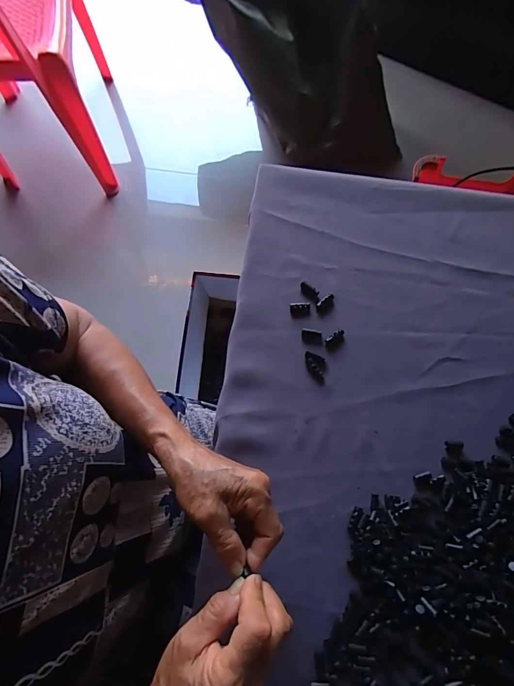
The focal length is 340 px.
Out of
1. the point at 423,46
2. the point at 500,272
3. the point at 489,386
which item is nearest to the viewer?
the point at 489,386

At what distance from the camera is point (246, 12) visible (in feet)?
3.12

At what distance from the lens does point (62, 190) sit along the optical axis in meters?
1.63

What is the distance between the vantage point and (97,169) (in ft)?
3.70

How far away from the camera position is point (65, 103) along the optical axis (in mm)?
973

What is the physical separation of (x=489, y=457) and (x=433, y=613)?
17.6 cm

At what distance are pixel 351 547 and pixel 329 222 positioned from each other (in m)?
0.40

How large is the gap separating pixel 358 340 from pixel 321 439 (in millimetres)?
130

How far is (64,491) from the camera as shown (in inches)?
8.82

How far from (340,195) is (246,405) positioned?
30.4cm

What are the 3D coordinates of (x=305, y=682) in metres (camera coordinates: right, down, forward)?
(0.049, 0.337, 0.283)

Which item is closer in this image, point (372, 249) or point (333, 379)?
point (333, 379)

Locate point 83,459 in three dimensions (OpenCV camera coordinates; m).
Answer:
(-0.125, 0.087, 0.243)

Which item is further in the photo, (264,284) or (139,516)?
(264,284)

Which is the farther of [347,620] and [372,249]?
[372,249]

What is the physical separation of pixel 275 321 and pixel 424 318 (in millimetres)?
184

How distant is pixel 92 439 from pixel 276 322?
0.24 meters

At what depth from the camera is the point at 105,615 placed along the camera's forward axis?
0.852ft

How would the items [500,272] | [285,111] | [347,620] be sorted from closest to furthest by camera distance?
[347,620] < [500,272] < [285,111]

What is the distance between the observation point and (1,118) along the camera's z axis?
1385mm

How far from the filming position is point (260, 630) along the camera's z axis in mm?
188

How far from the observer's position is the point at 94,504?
25.0 cm

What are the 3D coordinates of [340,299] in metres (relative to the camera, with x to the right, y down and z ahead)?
(0.105, -0.048, 0.431)
